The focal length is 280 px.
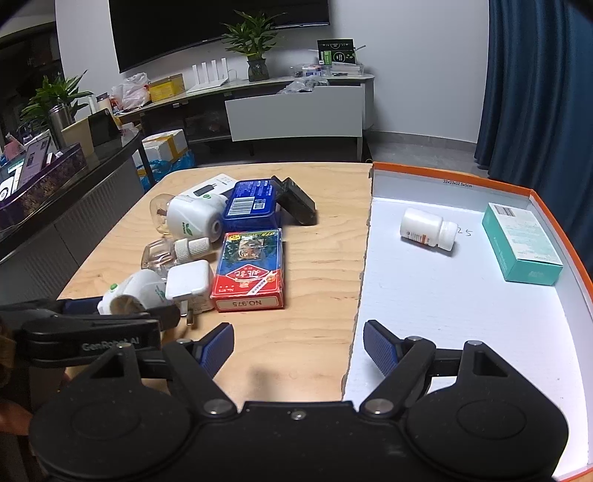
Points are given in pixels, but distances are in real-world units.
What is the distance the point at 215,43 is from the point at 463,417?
168.0 cm

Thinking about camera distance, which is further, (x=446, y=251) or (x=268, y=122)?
(x=268, y=122)

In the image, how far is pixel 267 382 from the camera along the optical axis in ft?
0.552

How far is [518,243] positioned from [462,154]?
1.442 metres

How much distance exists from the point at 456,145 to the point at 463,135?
0.078 meters

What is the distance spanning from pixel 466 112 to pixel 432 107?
209mm

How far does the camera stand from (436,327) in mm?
182

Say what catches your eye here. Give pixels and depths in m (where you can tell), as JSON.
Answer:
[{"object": "orange-rimmed box", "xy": [543, 208]}, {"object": "teal carton", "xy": [523, 243], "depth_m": 0.196}, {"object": "white pill bottle", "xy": [428, 228], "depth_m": 0.229}]

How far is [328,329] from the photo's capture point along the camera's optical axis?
0.195 meters

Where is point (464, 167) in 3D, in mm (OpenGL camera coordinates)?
(849, 494, -1181)

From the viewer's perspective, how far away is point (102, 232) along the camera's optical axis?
0.516m

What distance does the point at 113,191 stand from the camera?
538 millimetres

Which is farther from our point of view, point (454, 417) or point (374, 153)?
point (374, 153)

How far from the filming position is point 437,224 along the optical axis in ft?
0.738

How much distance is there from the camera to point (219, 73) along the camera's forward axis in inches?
46.97

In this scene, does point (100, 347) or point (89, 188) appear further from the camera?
point (89, 188)

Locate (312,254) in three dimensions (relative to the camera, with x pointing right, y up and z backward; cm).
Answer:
(1.2, 0.8, -25.4)

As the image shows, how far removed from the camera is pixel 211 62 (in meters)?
1.143
